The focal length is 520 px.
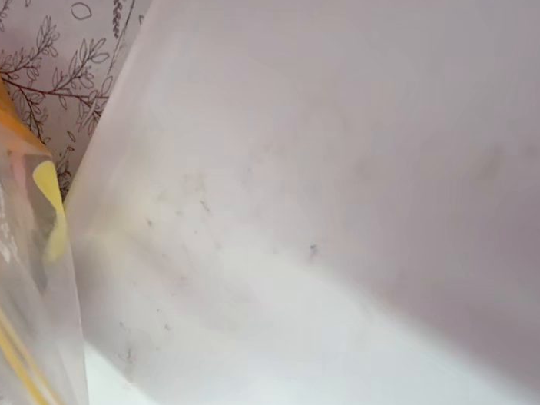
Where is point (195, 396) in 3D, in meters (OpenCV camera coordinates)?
(-0.025, 0.060, 0.168)

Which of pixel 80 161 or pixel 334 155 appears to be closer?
pixel 334 155

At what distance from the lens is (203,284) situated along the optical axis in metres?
0.168

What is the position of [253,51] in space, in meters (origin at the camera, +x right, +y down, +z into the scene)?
(-0.007, -0.041, 0.162)

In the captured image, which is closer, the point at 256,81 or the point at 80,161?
the point at 256,81

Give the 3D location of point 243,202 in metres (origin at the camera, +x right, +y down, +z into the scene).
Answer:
(-0.009, 0.000, 0.163)

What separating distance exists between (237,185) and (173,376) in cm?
6.4

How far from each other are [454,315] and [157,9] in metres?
0.122

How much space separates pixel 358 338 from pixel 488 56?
70mm

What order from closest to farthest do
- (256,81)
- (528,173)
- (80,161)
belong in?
(528,173), (256,81), (80,161)

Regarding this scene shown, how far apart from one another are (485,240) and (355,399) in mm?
50

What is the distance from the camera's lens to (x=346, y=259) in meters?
0.152

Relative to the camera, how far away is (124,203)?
0.179 m

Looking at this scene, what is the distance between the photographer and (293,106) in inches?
6.21

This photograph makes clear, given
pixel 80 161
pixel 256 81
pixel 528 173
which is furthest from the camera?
pixel 80 161

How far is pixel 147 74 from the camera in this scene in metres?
0.175

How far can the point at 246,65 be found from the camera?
0.534 ft

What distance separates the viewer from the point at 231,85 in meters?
0.164

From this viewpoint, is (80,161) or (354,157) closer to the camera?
(354,157)

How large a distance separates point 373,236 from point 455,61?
4.2 cm

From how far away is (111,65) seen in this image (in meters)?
0.185

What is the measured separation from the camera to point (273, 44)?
0.160 metres

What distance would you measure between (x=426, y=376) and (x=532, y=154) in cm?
5.4
